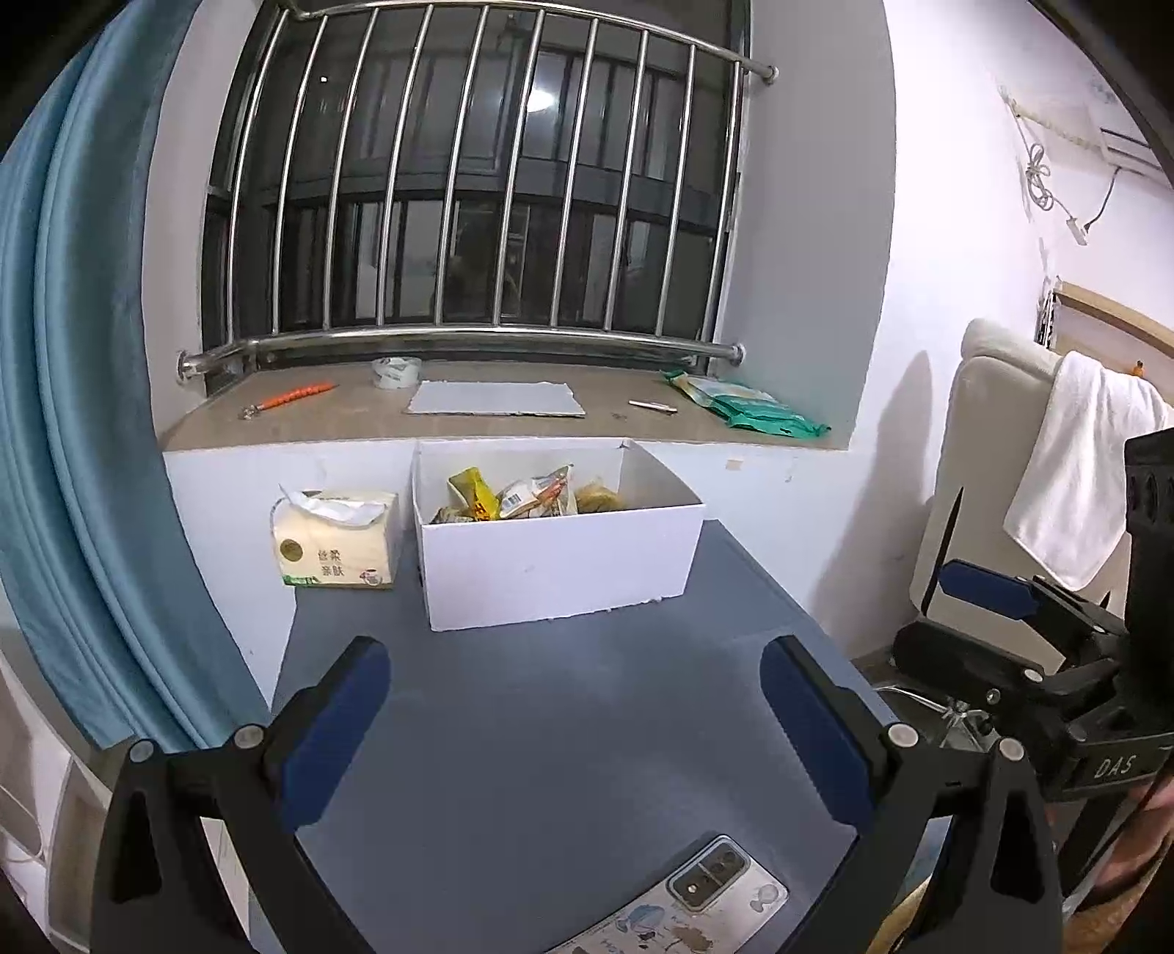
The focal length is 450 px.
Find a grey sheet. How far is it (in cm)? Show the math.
Position in the image: (500, 401)
Edge pixels: (413, 396), (577, 400)
Span in pixels = √((577 − 413)² + (400 − 396)²) = 164 px
Actual span ≈ 27.5 cm
Depth = focal length × actual span / span in pixels = 450 × 27.5 / 164 = 75.5 cm
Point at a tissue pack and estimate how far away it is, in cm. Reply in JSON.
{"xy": [338, 540], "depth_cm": 41.3}
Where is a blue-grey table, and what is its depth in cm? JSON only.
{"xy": [558, 734], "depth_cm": 32.8}
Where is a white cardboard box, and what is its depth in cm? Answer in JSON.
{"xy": [558, 562], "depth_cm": 42.0}
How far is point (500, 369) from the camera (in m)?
0.945
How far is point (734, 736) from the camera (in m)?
0.336
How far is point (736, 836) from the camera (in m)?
0.249
